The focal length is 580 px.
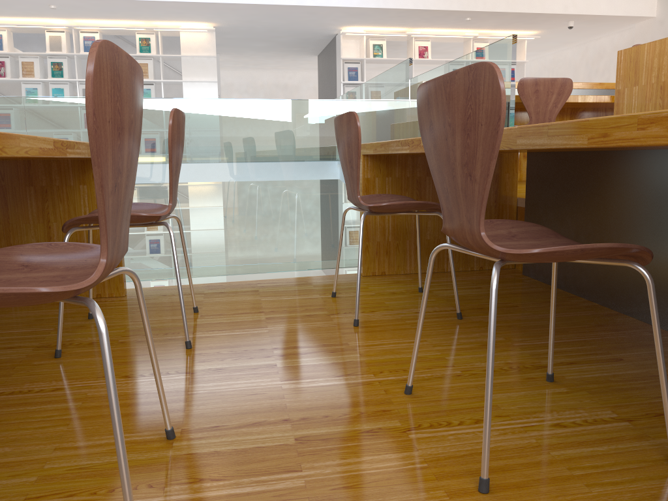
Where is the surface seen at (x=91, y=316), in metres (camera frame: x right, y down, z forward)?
(-0.85, 0.23, 2.02)

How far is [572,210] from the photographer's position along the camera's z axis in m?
2.26

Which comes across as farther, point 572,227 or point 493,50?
point 493,50

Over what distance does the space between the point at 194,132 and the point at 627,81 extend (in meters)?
1.76

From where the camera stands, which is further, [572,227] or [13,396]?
[572,227]

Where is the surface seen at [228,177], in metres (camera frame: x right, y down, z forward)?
(-0.46, -0.32, 2.51)

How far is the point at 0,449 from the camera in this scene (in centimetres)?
112

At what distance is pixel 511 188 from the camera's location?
9.01ft

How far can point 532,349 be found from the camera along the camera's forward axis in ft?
5.41

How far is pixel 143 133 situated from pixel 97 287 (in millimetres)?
657

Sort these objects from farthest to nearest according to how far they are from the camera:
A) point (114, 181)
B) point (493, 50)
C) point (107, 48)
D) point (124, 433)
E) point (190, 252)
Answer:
point (493, 50), point (190, 252), point (124, 433), point (114, 181), point (107, 48)

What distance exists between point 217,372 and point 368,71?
11.6 meters

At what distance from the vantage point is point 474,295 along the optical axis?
2294 millimetres

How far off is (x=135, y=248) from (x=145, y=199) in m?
0.21

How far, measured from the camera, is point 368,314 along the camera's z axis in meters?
2.04

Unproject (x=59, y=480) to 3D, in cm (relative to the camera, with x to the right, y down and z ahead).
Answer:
(-48, 40, 101)

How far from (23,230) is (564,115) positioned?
3.91 metres

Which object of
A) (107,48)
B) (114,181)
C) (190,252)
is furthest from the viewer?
(190,252)

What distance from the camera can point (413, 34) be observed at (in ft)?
27.0

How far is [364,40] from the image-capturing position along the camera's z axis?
826 cm

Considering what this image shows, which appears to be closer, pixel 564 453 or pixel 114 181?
pixel 114 181

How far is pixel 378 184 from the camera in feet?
8.62

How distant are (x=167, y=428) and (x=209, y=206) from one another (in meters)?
1.49
